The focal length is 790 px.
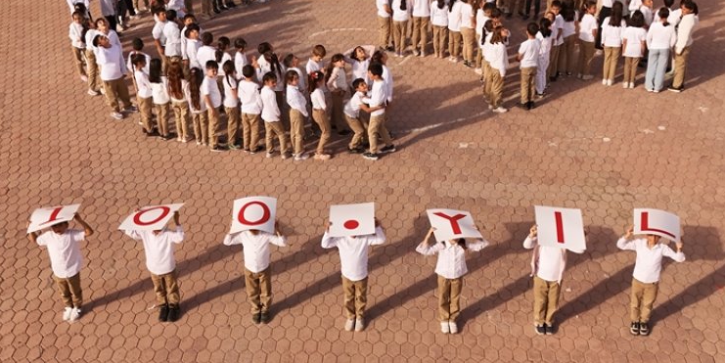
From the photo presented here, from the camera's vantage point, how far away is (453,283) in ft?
27.7

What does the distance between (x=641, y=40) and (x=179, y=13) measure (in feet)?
26.5

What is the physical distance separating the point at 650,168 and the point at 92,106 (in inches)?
350

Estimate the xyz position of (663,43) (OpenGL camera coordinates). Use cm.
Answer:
(490, 224, -1267)

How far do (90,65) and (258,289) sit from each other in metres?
6.27

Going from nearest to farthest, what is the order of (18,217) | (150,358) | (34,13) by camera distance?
(150,358)
(18,217)
(34,13)

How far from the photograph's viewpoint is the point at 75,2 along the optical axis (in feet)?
44.4

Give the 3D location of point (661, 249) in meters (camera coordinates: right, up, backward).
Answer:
(3.11, -0.71, -8.20)

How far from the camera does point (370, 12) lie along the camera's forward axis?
16.4 meters

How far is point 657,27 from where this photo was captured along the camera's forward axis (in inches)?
495

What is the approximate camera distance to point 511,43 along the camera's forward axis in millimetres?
15223

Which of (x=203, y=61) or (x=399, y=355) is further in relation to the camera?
(x=203, y=61)

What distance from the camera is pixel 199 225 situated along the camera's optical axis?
1042cm

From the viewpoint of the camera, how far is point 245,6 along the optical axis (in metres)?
16.7

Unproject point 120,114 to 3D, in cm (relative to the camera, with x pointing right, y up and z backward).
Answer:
(-391, 108, -1275)

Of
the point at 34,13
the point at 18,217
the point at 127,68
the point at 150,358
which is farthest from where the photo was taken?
the point at 34,13

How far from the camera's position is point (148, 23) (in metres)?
15.9

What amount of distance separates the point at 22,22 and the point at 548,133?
1071cm

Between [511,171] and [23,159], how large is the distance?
719 centimetres

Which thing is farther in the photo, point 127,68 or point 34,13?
point 34,13

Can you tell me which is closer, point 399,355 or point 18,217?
point 399,355

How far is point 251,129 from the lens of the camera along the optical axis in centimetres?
1147

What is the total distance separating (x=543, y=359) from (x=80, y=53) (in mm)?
9292
